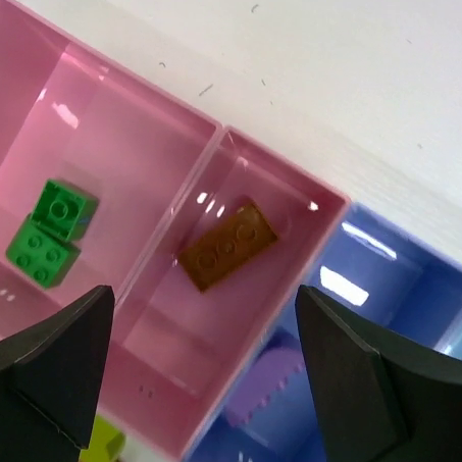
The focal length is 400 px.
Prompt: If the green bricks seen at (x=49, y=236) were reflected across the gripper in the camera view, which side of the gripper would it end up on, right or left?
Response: Right.

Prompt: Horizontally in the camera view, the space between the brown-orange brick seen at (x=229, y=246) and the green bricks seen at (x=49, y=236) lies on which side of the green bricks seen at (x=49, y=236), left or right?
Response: Right.

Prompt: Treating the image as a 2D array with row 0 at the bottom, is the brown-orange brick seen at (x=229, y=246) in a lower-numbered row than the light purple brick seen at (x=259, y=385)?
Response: No.

